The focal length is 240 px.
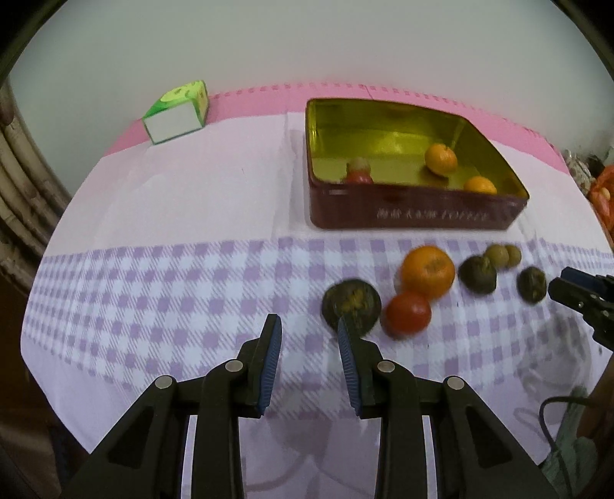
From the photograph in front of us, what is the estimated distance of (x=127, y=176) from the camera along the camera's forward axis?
0.872 ft

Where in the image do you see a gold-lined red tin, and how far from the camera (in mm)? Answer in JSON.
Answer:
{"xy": [415, 215], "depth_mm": 181}

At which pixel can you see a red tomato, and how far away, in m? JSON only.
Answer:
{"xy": [408, 315], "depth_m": 0.133}

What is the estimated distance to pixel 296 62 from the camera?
1.159 ft

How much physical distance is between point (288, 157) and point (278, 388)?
0.768ft

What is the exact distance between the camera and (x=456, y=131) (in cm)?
26.1

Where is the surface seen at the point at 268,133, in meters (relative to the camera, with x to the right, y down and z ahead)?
(-0.055, -0.175, 0.287)

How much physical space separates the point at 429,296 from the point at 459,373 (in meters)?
0.07

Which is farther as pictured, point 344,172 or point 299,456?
point 344,172

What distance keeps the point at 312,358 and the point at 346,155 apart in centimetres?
22.2

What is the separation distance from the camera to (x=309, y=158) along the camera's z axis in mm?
174

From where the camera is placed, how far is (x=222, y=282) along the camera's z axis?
0.575ft

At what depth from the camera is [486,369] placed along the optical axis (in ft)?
0.42

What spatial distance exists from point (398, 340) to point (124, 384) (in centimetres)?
22.1

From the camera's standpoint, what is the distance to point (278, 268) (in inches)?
7.04

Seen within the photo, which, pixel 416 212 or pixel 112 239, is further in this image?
pixel 112 239

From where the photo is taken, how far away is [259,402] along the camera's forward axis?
0.07 metres

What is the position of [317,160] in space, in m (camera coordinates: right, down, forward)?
(0.010, -0.113, 0.251)

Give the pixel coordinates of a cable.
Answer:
(542, 418)

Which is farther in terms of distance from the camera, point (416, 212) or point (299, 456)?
point (416, 212)
